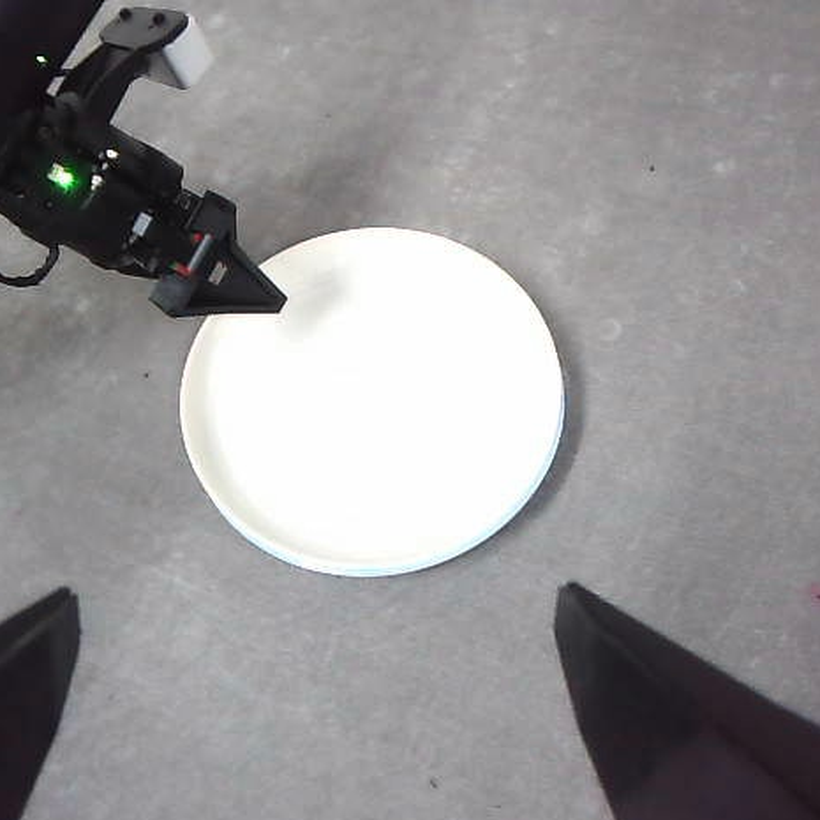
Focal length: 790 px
Q1. In this picture, how far from the camera is the white plate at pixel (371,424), in cm? Tell me briefly.
A1. 44.1 cm from the camera.

Q2. To get my fingers lined up with the white plate, which way and how far do I move sideways, in cm? Tell me briefly.
A2. Should be 3.0 cm right.

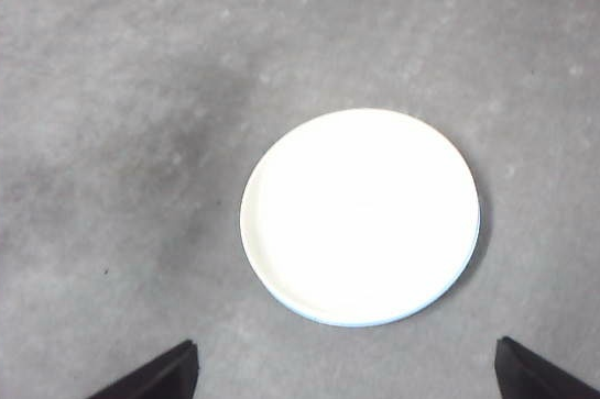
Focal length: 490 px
Q3. In this picture, how far from the camera is the white plate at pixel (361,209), in cm? Tell me briefly.
A3. 45.2 cm from the camera.

Q4. To get my fingers lined up with the white plate, which way and how far do I move sideways, in cm? Tell me briefly.
A4. Should be 1.3 cm right.

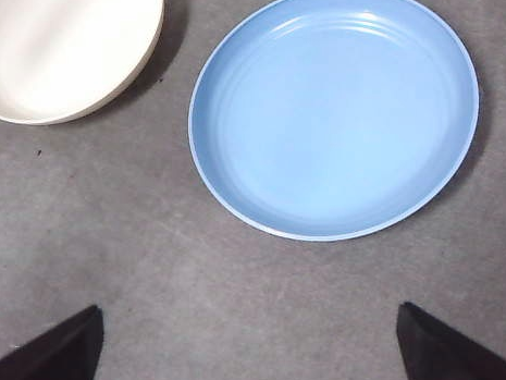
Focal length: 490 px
Q5. In this picture, how far from the camera is the white plate at pixel (63,32), in cm? Tell me briefly.
A5. 45.3 cm from the camera.

Q6. To get my fingers lined up with the white plate at pixel (63,32), which way and how far do I move sideways, in cm? Tell me briefly.
A6. Should be 17.1 cm left.

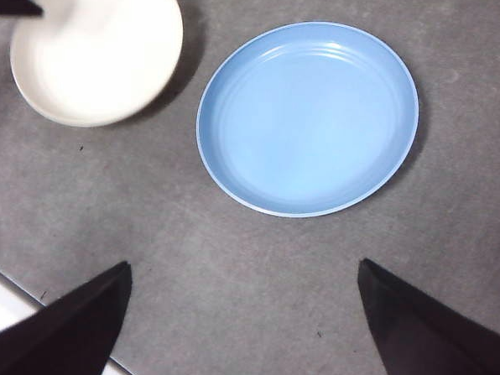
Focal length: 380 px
Q7. In this picture, how far from the camera is the blue plate at pixel (308,115), in cm? Tell me briefly.
A7. 36.6 cm from the camera.

Q8. To get my fingers lined up with the white plate at pixel (91,63), which way and how far do I move sideways, in cm? Tell me briefly.
A8. Should be 18.3 cm left.

